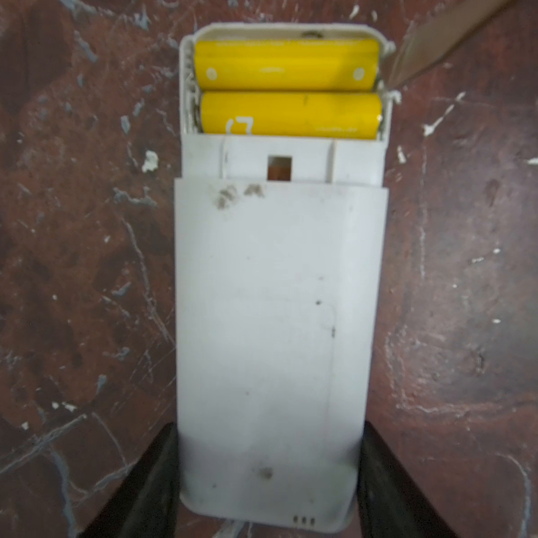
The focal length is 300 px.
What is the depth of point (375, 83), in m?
0.07
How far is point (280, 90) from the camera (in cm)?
7.4
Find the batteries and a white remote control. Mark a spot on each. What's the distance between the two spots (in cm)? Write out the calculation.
Batteries: at (286, 112), depth ≈ 7.2 cm
White remote control: at (272, 326), depth ≈ 7.6 cm
Offset in the image plane ≈ 4.8 cm
Depth offset = 7.6 - 7.2 = 0.4 cm
Straight-line distance = sqrt(offset in the image plane^2 + depth offset^2) = sqrt(4.8^2 + 0.4^2) = 4.8 cm
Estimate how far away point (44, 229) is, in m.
0.10
